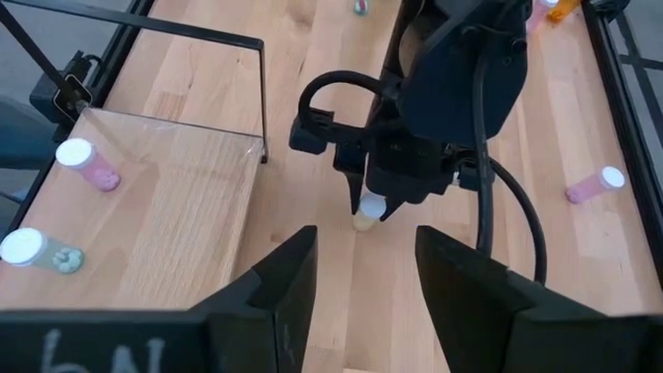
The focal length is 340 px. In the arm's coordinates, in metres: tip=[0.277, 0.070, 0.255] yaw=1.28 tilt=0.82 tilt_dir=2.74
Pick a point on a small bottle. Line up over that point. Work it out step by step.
Small bottle: pixel (28, 249)
Going straight down, the gripper lands at: (310, 316)
Offset right in the image: about -0.213 m
Offset up in the image: about 0.033 m
Image right, in the arm's axes = (cos(yaw), sin(yaw)) = (cos(1.28), sin(1.28)) = (0.287, 0.958)
Image up, in the arm's axes = (-sin(yaw), cos(yaw)) = (-0.958, 0.287)
Move = offset right * image right + offset up * image up = -0.213 * (0.287, 0.958) + 0.033 * (-0.958, 0.287) = (-0.093, -0.195) m
Target = tip + move = (0.277, 0.070) + (-0.093, -0.195) = (0.184, -0.125) m
Distance to move = sqrt((-0.093)^2 + (-0.195)^2) = 0.216 m
Lined up to begin with (within 0.02 m)? 0.216 >= 0.02, so no
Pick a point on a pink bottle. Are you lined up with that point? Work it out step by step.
Pink bottle: pixel (77, 155)
Going straight down, the gripper lands at: (310, 316)
Offset right in the image: about -0.203 m
Offset up in the image: about 0.112 m
Image right, in the arm's axes = (cos(yaw), sin(yaw)) = (cos(1.28), sin(1.28)) = (0.287, 0.958)
Image up, in the arm's axes = (-sin(yaw), cos(yaw)) = (-0.958, 0.287)
Move = offset right * image right + offset up * image up = -0.203 * (0.287, 0.958) + 0.112 * (-0.958, 0.287) = (-0.166, -0.162) m
Target = tip + move = (0.277, 0.070) + (-0.166, -0.162) = (0.111, -0.092) m
Distance to move = sqrt((-0.166)^2 + (-0.162)^2) = 0.232 m
Lined up (within 0.02 m)? 0.232 >= 0.02, so no
